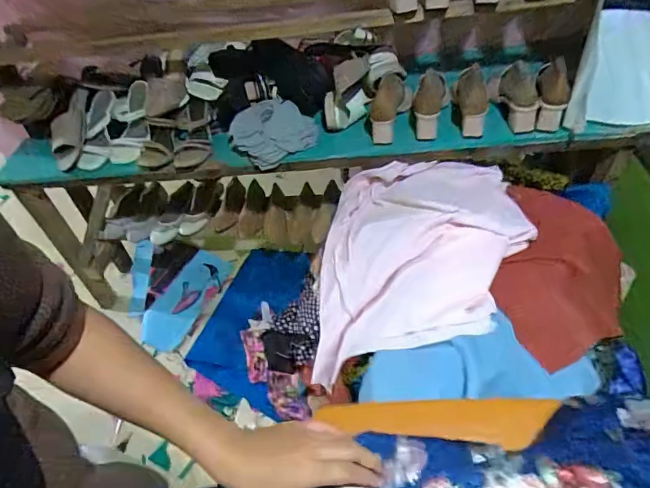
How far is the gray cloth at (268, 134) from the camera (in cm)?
107.6
